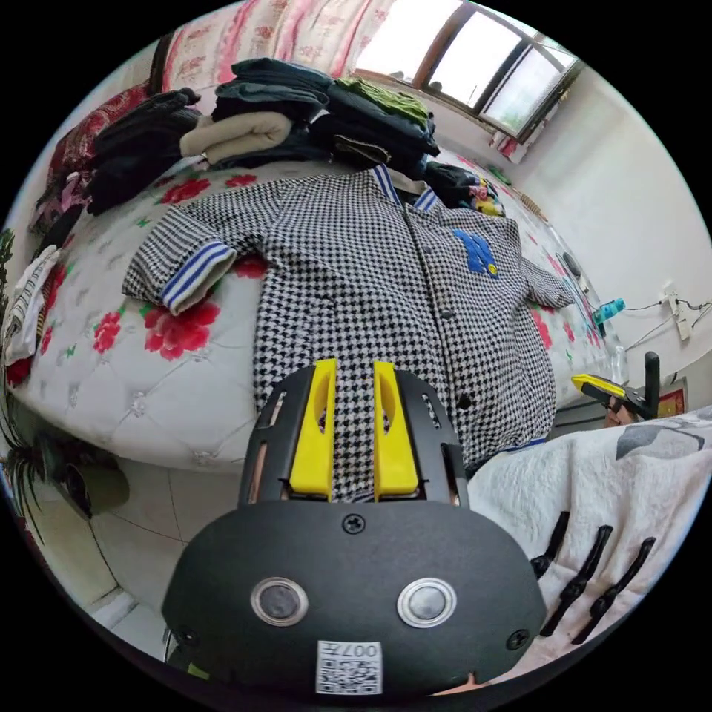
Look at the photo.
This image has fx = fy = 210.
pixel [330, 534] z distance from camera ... 4.4 centimeters
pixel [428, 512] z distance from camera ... 4.9 centimeters
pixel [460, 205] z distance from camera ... 48.2 centimeters
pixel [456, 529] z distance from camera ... 4.4 centimeters
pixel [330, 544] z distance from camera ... 4.2 centimeters
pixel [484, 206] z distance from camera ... 44.2 centimeters
